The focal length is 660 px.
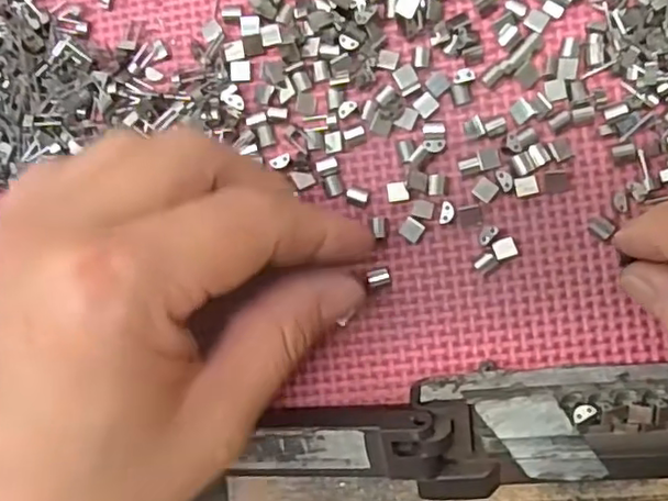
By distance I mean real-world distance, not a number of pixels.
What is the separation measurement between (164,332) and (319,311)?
5.2 centimetres

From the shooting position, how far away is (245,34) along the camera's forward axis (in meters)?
0.21

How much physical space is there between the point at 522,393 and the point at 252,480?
9.4 cm

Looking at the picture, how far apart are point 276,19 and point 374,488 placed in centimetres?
15.5

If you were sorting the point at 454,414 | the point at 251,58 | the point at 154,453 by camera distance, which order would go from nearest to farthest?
the point at 154,453
the point at 454,414
the point at 251,58

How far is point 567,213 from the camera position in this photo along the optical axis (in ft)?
0.64

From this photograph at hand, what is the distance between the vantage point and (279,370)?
0.17 metres

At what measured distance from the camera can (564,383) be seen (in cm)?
18.4

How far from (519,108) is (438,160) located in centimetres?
2.9

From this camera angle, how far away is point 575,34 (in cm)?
20.0

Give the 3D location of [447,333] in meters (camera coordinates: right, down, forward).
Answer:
(0.035, 0.025, 0.199)

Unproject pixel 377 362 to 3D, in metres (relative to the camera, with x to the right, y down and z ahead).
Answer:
(0.013, 0.034, 0.202)

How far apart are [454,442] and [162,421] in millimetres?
90

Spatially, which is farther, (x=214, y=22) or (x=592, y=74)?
(x=214, y=22)

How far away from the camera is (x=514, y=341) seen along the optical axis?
0.20m

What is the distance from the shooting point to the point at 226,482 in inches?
8.66

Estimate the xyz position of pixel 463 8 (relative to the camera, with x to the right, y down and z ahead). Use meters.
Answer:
(0.041, -0.077, 0.207)

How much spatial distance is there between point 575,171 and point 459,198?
1.39 inches

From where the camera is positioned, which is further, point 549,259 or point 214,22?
point 214,22

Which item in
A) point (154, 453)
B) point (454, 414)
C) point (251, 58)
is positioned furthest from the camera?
point (251, 58)

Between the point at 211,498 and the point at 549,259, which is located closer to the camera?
the point at 549,259

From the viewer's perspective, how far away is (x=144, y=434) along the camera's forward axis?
13.6cm

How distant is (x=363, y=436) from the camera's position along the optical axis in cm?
18.5
